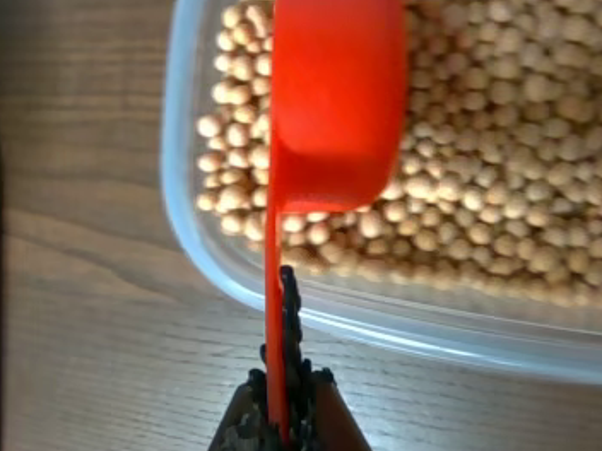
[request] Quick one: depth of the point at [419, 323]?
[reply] 14.1 cm
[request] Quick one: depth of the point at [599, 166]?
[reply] 15.4 cm
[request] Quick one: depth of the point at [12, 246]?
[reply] 26.4 cm
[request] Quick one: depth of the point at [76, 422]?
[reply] 26.1 cm
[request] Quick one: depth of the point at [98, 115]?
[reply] 24.5 cm
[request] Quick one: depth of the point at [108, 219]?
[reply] 24.7 cm
